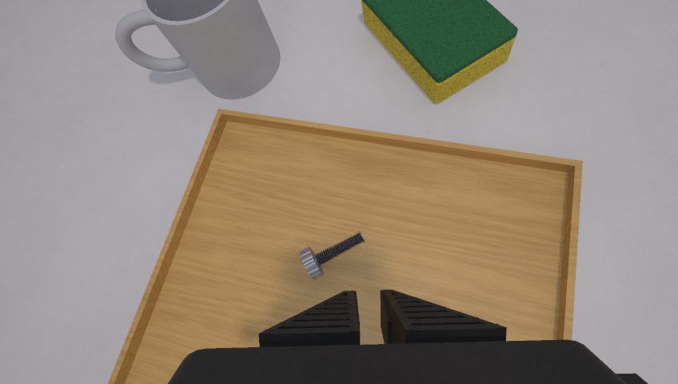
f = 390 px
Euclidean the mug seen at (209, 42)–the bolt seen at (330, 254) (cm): 15.3
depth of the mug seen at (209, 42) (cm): 24.9
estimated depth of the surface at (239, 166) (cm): 28.0
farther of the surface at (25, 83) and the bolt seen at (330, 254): surface at (25, 83)
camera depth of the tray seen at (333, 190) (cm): 26.2
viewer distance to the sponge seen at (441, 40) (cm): 25.6
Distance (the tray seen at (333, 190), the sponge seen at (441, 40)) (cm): 12.1
